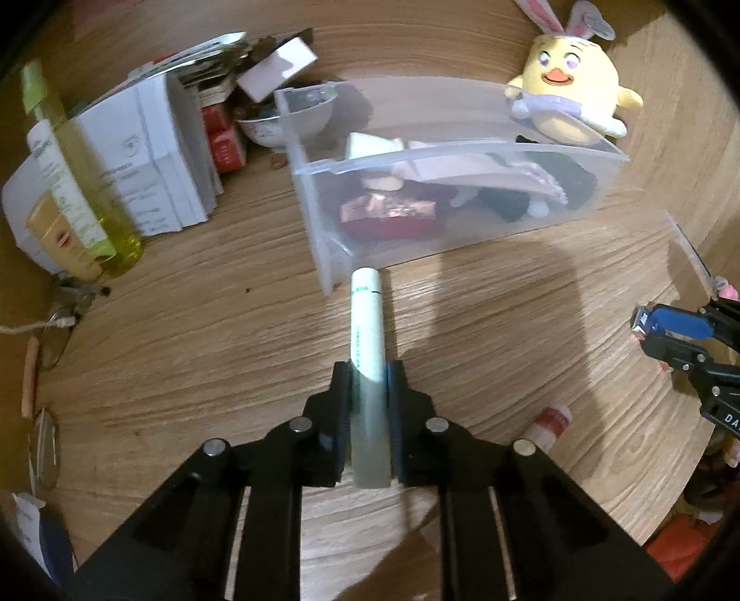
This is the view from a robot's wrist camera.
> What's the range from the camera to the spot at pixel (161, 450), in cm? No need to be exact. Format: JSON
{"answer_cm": 10}
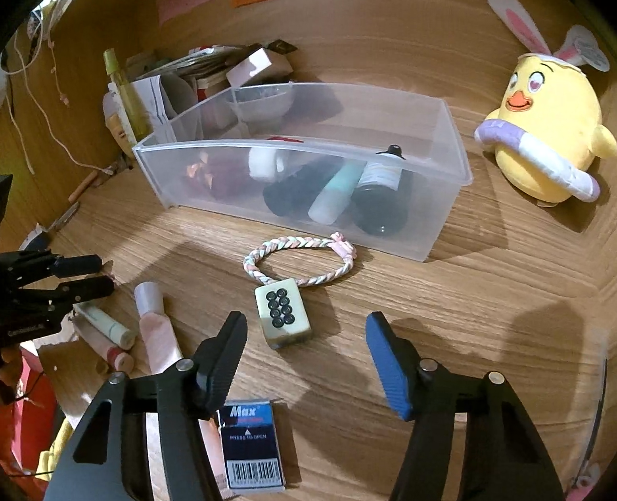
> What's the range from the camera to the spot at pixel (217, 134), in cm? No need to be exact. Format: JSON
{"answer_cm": 26}
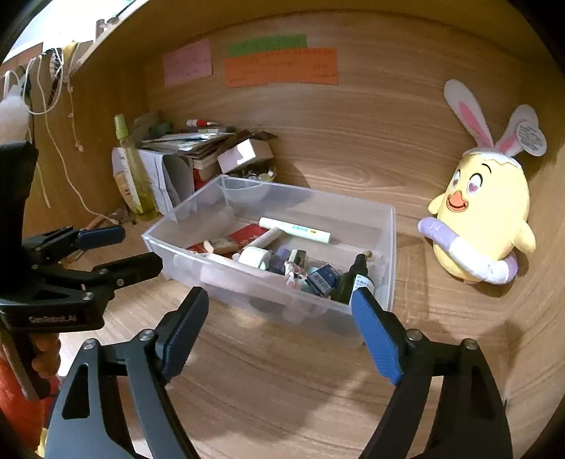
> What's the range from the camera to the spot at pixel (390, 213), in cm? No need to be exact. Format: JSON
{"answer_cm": 24}
